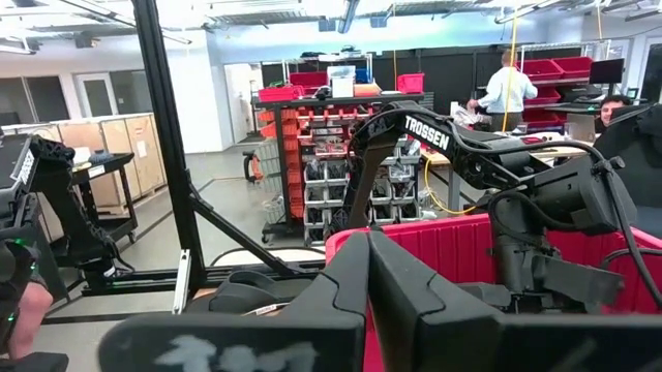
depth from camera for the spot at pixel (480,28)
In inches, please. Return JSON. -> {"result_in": 186.1}
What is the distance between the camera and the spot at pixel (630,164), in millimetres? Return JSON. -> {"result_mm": 1948}
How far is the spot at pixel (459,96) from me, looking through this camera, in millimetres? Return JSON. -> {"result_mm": 4146}
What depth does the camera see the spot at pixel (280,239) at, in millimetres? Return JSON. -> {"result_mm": 2806}
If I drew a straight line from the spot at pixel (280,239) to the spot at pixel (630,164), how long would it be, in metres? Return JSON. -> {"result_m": 2.429}
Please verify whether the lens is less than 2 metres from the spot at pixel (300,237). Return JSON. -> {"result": false}
